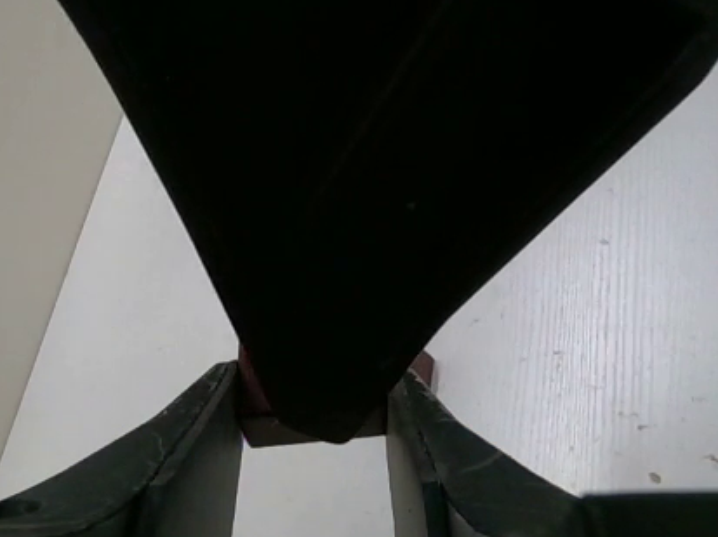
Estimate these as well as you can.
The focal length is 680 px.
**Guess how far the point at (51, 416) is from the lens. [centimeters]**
52.6cm, roughly.

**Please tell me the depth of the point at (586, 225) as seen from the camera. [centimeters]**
38.9cm or so.

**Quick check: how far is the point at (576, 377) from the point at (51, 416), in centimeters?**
Approximately 40.2cm.

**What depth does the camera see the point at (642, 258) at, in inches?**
It's about 14.4in away.

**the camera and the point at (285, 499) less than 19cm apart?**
no

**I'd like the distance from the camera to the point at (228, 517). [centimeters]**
The point at (228, 517) sits about 12.6cm away.

